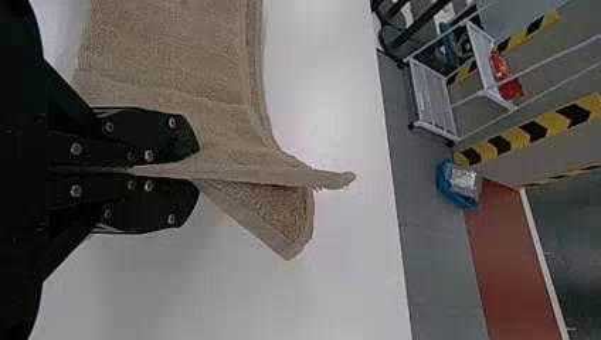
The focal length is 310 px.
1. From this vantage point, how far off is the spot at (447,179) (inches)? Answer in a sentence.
From the viewpoint of this photo, the spot at (447,179) is 74.0 inches away.
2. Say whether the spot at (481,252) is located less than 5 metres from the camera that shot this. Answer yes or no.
Yes
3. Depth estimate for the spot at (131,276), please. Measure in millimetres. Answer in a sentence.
The camera sees the spot at (131,276) at a depth of 241 millimetres.
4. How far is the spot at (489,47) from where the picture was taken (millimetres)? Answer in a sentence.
In this image, the depth of the spot at (489,47) is roughly 1852 millimetres.
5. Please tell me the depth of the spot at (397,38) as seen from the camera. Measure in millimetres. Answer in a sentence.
The distance from the camera to the spot at (397,38) is 2196 millimetres.
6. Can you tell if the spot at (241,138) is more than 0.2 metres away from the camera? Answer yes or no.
Yes
